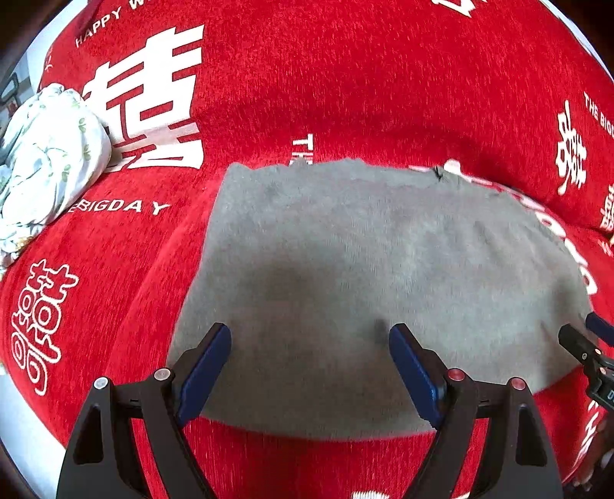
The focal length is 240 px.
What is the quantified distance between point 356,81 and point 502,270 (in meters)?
0.289

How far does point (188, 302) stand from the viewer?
0.459 feet

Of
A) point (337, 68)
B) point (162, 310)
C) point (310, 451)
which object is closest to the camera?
point (310, 451)

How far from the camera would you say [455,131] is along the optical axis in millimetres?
261

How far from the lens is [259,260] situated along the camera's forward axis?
165 millimetres

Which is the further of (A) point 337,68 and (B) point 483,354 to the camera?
(A) point 337,68

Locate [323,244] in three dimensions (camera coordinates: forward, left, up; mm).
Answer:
(179, -11, 13)

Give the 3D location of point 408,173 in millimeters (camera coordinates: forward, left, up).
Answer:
(287, -136, 121)

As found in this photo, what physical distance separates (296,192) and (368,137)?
0.175m

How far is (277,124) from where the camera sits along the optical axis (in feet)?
1.025

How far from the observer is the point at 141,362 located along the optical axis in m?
0.136

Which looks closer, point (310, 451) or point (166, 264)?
point (310, 451)

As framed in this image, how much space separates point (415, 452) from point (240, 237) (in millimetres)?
195

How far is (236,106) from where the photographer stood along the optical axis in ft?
0.932

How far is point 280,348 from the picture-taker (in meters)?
0.130

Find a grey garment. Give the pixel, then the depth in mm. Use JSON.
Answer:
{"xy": [345, 269], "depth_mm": 166}

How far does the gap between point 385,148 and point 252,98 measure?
21.4cm

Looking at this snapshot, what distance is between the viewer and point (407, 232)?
0.648ft
